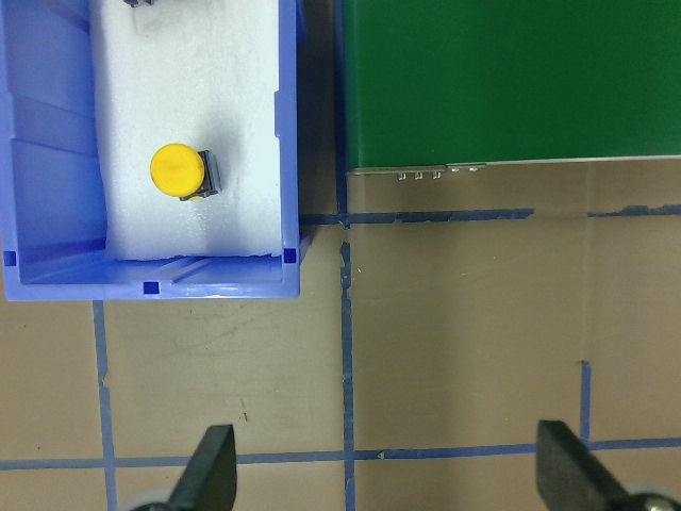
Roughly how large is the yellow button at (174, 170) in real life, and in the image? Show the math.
Real size ≈ 3.9 cm
Edge pixels: (150, 170), (204, 170)
Size in the image = 204 − 150 = 54 px
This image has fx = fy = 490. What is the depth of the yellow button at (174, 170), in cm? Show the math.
Depth = focal length × real size / size in the image = 490 × 3.9 / 54 = 35.4 cm
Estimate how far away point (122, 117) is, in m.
0.44
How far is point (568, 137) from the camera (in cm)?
40.1
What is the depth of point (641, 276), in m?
0.49
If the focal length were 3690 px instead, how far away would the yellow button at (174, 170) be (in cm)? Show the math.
Depth = focal length × real size / size in the image = 3690 × 3.9 / 54 = 266.5 cm
